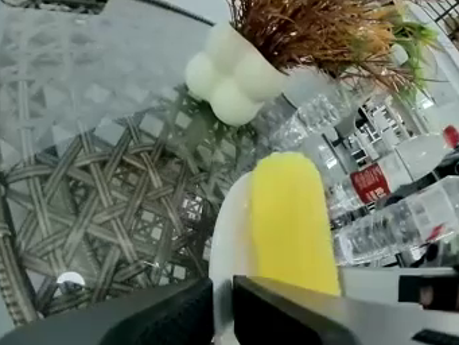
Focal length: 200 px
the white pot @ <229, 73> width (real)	78 mm
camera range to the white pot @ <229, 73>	175 mm
